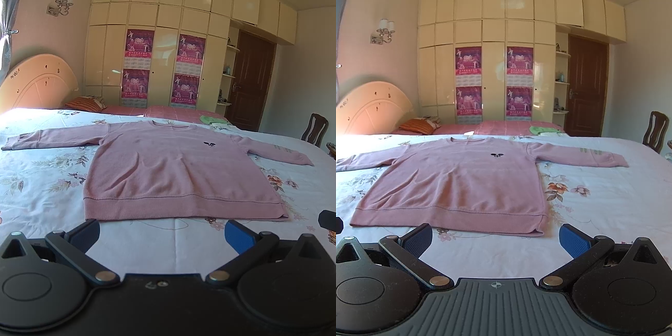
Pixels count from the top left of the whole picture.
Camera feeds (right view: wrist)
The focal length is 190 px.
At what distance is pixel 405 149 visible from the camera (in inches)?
26.05

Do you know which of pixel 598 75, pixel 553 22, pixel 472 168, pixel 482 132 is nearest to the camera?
pixel 472 168

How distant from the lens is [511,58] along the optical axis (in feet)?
7.961

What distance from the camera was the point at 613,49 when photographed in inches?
103.82

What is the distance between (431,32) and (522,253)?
3029 millimetres

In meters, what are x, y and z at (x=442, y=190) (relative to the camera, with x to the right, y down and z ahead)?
(-0.135, 0.049, 0.407)

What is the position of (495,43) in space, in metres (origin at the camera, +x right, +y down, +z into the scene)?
(-0.106, -1.756, 2.318)

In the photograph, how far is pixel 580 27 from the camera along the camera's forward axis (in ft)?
7.176

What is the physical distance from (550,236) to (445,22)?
3007 mm

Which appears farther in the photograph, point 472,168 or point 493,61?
point 493,61

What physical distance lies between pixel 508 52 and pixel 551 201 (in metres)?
2.629

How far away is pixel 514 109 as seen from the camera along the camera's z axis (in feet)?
9.018

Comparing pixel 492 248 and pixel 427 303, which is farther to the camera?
pixel 492 248

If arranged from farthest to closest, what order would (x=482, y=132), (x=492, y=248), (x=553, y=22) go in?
(x=553, y=22) > (x=482, y=132) > (x=492, y=248)

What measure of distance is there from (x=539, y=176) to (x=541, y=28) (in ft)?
8.882

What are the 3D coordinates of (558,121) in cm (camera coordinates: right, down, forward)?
(90.1, -78.1, 307.6)

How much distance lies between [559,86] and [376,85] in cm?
268.6

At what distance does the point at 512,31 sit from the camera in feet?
7.358

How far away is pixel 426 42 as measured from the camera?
2.226 m

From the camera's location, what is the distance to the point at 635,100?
2.398m

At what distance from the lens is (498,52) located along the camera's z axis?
2.382 metres

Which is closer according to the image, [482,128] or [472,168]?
[472,168]

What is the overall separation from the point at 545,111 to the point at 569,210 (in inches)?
103.97
